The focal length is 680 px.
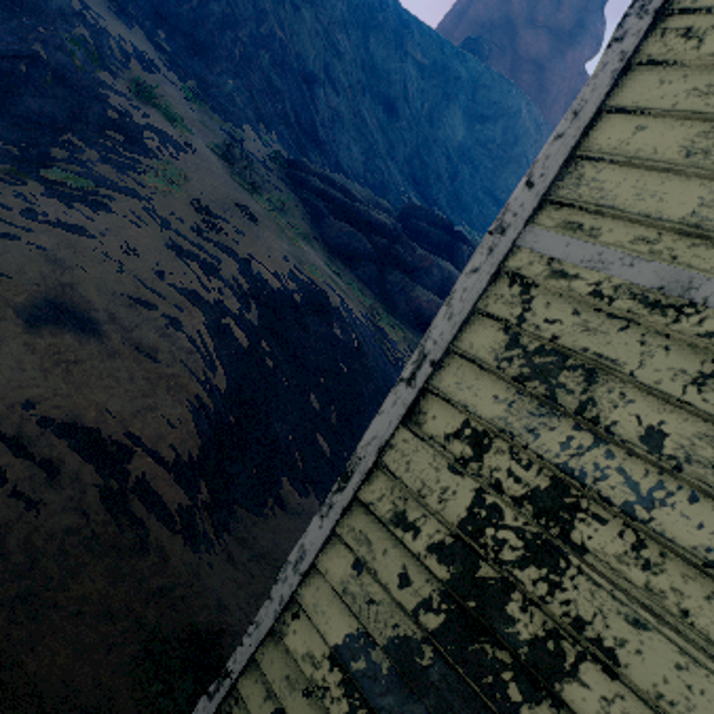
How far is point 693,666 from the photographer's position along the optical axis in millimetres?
2204

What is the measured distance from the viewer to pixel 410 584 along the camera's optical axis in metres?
3.02

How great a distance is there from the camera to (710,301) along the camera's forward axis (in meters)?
2.64

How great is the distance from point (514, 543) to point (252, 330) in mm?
13657

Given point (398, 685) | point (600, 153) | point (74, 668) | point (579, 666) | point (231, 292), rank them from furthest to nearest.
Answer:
point (231, 292) → point (74, 668) → point (600, 153) → point (398, 685) → point (579, 666)

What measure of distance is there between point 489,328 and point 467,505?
837 mm

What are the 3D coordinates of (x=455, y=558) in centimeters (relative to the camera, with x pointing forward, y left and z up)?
(292, -40, -87)

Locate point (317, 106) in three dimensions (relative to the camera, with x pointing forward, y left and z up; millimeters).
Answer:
(39574, 2514, 13770)

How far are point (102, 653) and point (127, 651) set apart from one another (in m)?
0.31

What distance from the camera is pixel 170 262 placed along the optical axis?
15.3 meters

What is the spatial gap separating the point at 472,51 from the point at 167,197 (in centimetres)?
5976

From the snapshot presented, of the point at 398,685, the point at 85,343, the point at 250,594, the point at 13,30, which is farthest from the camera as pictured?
the point at 13,30

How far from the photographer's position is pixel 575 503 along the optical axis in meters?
2.68

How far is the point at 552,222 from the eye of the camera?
3.27m

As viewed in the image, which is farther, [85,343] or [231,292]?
[231,292]

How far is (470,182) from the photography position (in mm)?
63129

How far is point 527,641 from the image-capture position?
2.58m

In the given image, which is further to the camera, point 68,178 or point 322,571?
point 68,178

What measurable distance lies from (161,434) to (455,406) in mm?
7898

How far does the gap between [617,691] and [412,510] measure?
44.2 inches

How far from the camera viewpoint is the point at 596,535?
258cm

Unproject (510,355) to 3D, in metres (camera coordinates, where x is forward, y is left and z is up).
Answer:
(3.14, -0.64, -0.01)

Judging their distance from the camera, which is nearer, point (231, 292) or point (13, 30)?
point (231, 292)
